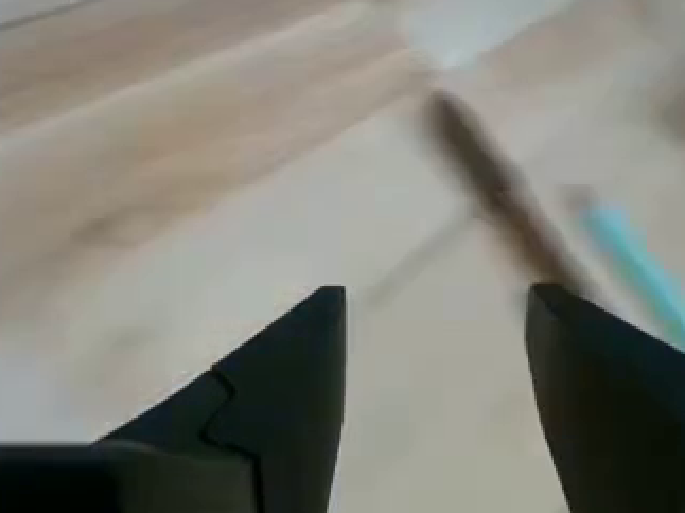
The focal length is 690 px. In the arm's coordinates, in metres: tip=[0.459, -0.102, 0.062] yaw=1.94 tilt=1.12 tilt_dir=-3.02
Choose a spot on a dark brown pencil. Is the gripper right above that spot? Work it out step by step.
Dark brown pencil: at (503, 193)
Where the gripper would land: (298, 451)
Error right in the picture ~ 0.063 m
Error up in the picture ~ 0.094 m
Picture right, in the arm's axes = (cos(yaw), sin(yaw)) = (cos(1.94), sin(1.94)) = (-0.361, 0.933)
Picture up, in the arm's axes = (-sin(yaw), cos(yaw)) = (-0.933, -0.361)
Move = error right * picture right + error up * picture up = 0.063 * (-0.361, 0.933) + 0.094 * (-0.933, -0.361) = (-0.110, 0.025) m
Target = tip + move = (0.459, -0.102) + (-0.110, 0.025) = (0.349, -0.077) m
Length of the move = sqrt((-0.110)**2 + 0.025**2) = 0.113 m
Lined up (within 0.02 m)? 0.113 >= 0.02, so no
